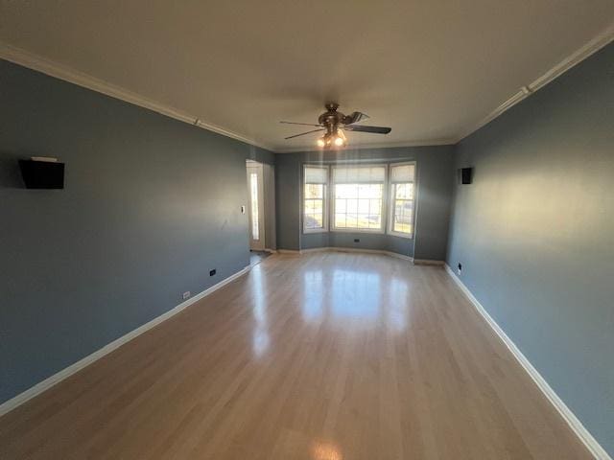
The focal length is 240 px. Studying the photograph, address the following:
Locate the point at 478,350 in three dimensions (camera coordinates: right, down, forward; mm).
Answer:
(1658, 1166, 2361)

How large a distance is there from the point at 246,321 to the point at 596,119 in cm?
338

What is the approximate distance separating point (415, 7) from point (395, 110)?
173 cm

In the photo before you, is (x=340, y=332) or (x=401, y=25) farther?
(x=340, y=332)

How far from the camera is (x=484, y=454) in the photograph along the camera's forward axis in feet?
4.67

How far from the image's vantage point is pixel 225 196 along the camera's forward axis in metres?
3.89

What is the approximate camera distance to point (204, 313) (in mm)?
3051

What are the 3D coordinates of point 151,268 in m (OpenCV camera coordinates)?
(-1.73, 0.43, 2.71)

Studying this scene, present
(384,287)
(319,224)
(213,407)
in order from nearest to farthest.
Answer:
(213,407) < (384,287) < (319,224)

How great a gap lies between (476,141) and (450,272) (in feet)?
7.49

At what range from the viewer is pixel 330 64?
1.83m

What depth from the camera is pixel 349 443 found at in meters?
1.50

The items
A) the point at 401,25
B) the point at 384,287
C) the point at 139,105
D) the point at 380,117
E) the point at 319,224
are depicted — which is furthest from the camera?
the point at 319,224

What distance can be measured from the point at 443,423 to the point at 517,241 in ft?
5.86

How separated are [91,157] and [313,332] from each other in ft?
8.75

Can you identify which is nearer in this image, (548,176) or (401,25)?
(401,25)

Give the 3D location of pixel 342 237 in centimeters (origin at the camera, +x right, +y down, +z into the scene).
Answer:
(90, 18, 612)

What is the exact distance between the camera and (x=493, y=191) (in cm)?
292

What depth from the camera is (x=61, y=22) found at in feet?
4.58

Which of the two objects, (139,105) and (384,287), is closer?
(139,105)

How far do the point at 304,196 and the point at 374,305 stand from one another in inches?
129

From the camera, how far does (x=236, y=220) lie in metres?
4.21

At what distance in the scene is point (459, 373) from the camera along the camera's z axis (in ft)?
6.77
